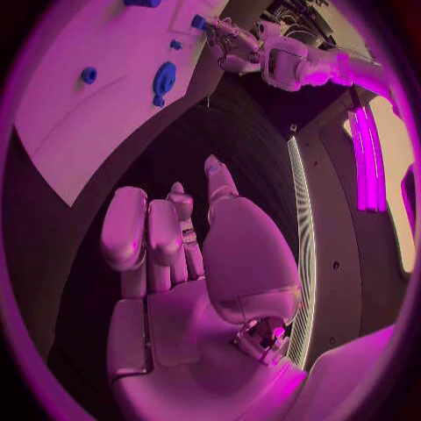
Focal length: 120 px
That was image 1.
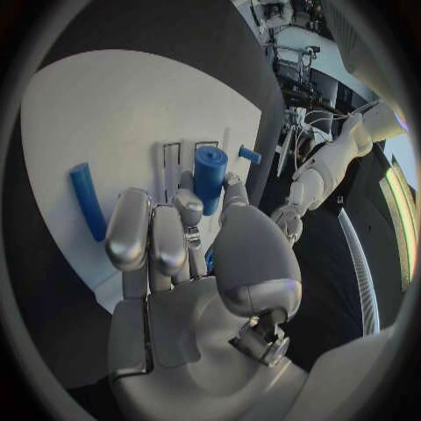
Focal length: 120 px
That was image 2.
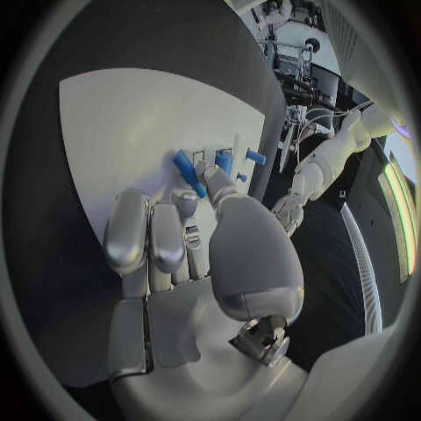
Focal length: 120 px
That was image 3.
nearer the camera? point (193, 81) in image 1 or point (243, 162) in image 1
point (193, 81) in image 1

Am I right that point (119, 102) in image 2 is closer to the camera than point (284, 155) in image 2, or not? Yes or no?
yes

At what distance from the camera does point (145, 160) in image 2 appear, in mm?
98

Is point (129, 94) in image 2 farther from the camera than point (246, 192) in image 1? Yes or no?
no

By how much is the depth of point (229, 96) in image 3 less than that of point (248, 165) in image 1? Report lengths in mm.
1013

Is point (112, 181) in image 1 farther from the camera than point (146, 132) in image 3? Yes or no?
yes

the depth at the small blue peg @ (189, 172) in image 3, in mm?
127

